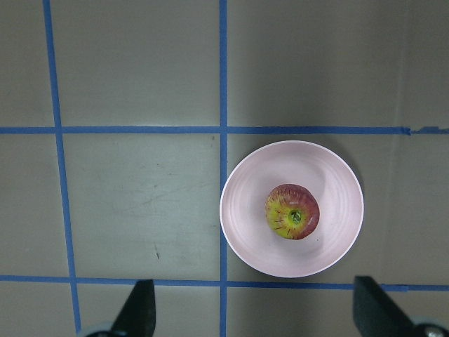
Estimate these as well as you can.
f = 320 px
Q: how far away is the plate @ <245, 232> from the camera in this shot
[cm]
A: 48.3 centimeters
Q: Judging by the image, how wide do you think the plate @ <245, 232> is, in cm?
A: 19.9 centimeters
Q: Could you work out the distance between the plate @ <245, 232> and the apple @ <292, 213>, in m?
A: 0.103 meters
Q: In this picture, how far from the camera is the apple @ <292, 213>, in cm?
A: 40.6 centimeters
